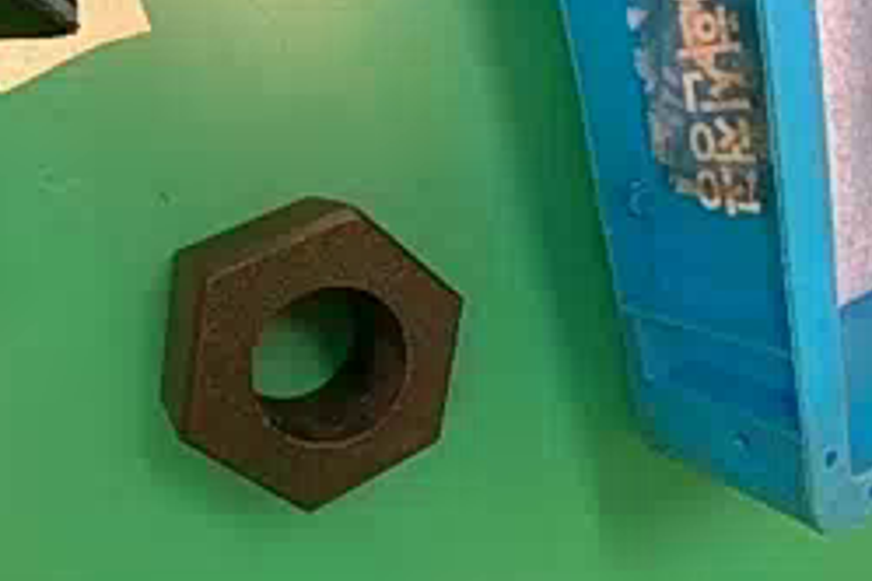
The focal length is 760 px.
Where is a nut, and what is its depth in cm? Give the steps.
Position in the image: (229, 327)
Edge pixels: (292, 500), (326, 201)
Apparent size = √((326 - 292)² + (500 - 201)²) = 301 px
Real size ≈ 9.4 cm
Depth = focal length × real size / apparent size = 760 × 9.4 / 301 = 23.7 cm
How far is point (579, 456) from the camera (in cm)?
35.4
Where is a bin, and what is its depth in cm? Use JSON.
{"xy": [803, 246], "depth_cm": 24.0}
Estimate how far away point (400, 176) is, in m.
0.286
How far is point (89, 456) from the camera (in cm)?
25.6
